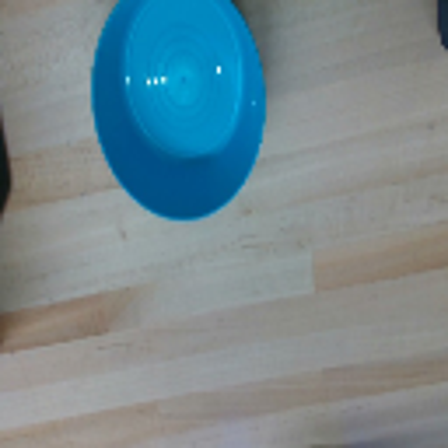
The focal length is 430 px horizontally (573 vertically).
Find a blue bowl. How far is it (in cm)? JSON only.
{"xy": [176, 106], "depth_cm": 37.2}
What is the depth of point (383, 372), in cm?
44.0
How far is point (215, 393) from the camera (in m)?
0.454
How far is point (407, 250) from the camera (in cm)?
40.0
